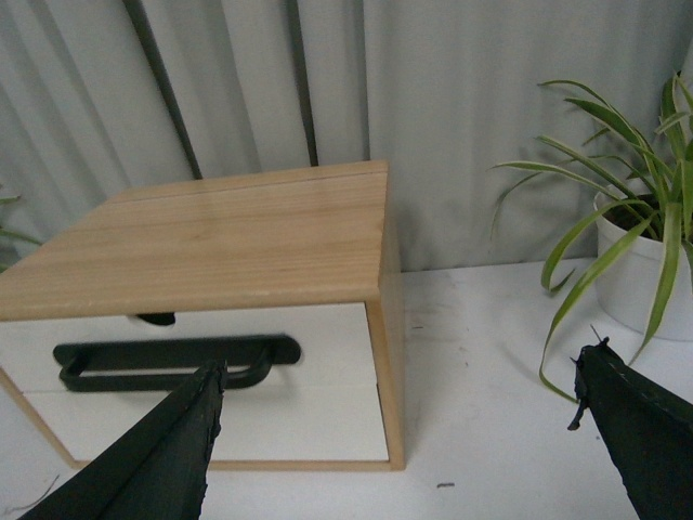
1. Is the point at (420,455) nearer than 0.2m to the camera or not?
nope
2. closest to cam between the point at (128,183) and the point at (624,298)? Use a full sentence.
Of the point at (128,183) and the point at (624,298), nearest the camera position is the point at (624,298).
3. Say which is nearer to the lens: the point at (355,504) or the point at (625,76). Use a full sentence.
When the point at (355,504) and the point at (625,76) are compared by distance to the camera, the closer is the point at (355,504).
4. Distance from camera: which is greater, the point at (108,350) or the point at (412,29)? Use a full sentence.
From the camera's viewpoint, the farther of the point at (108,350) and the point at (412,29) is the point at (412,29).
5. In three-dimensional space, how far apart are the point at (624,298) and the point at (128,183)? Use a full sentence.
distance from the point at (624,298) to the point at (128,183) is roughly 0.666m
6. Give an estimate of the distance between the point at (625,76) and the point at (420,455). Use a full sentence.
The actual distance between the point at (625,76) and the point at (420,455) is close to 0.487m.
